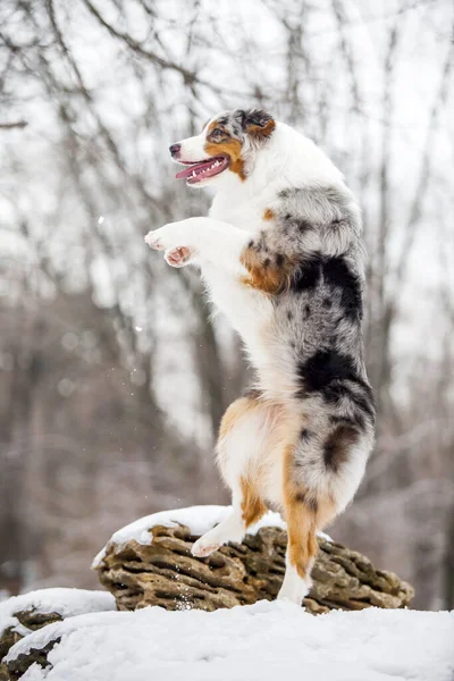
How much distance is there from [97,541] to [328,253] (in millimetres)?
11041

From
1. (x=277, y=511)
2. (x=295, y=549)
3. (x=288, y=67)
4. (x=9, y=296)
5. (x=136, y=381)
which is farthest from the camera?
(x=9, y=296)

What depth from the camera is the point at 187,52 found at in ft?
19.0

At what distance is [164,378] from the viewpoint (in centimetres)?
1678

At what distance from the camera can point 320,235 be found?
4.43 meters

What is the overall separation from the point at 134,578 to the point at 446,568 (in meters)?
10.8

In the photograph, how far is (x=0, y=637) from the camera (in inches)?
191

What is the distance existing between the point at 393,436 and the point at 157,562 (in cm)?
985

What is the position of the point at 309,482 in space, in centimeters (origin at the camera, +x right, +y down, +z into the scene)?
(47, 82, 415)

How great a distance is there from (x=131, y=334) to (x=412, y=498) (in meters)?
6.48

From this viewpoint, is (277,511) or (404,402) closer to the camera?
(277,511)

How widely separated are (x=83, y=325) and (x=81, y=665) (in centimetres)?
1613

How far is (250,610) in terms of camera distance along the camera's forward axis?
3.76m

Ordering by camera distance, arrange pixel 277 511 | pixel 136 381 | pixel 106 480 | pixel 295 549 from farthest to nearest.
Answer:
1. pixel 106 480
2. pixel 136 381
3. pixel 277 511
4. pixel 295 549

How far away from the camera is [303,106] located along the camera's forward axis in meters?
6.11

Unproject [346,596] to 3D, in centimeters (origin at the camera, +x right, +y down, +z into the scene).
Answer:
(87, 185, 521)

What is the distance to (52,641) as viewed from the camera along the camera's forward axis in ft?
13.1

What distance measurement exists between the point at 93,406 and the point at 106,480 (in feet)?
20.8

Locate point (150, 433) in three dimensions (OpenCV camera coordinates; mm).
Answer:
(-1543, 1863, 14516)

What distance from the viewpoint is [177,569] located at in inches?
192

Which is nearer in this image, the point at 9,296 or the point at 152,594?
the point at 152,594

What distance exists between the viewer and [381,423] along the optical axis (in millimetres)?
13586

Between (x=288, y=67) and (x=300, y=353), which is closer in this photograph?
(x=300, y=353)
